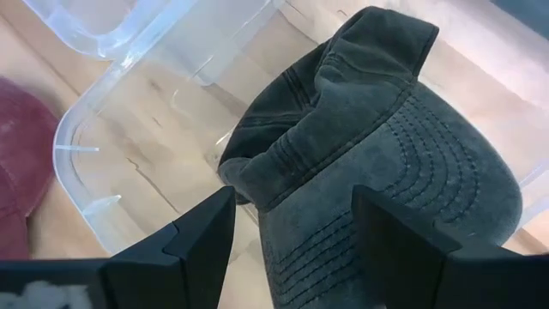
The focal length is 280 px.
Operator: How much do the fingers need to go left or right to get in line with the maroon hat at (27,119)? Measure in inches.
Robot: 11.3 in to the left
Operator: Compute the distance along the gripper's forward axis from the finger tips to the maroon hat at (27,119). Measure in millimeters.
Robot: 208 mm
